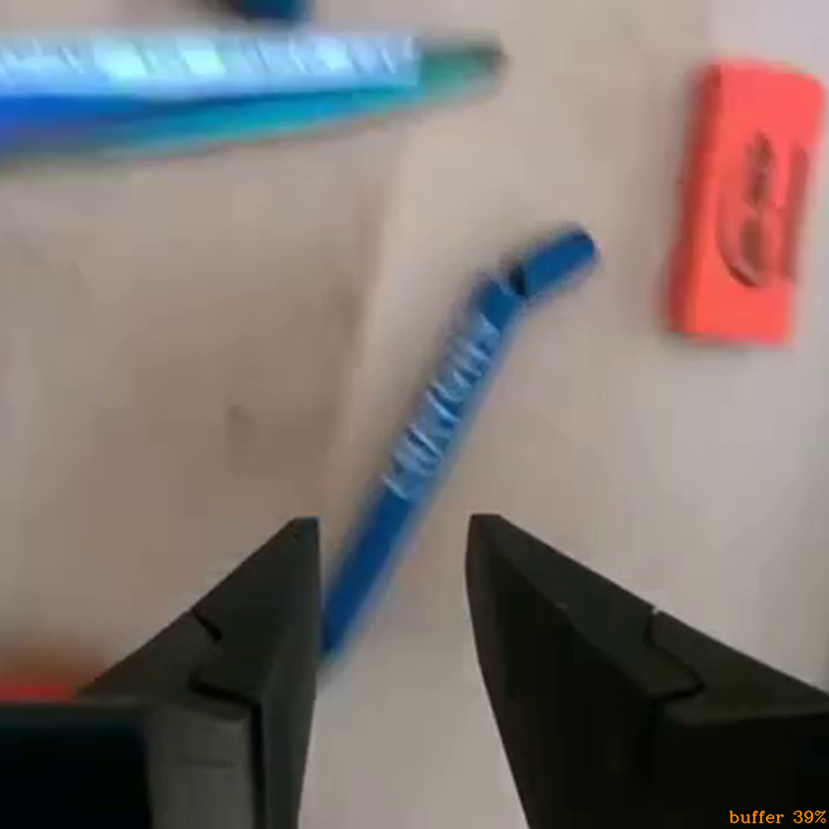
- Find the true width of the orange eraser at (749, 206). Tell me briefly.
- Close to 2.2 cm.
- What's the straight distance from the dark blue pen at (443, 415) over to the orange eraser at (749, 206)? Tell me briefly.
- That's roughly 6.4 cm.
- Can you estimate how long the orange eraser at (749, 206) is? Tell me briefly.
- 4.8 cm.
